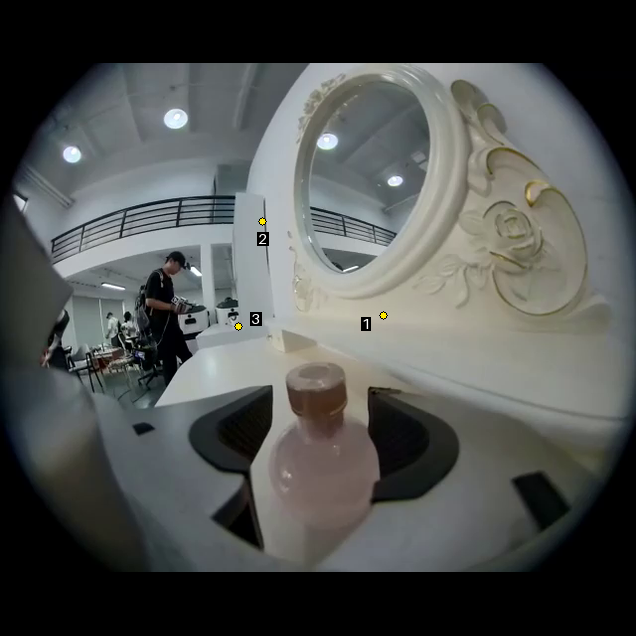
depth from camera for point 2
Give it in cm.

111.1 centimeters

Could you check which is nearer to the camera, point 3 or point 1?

point 1

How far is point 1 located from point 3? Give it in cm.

123.7 centimeters

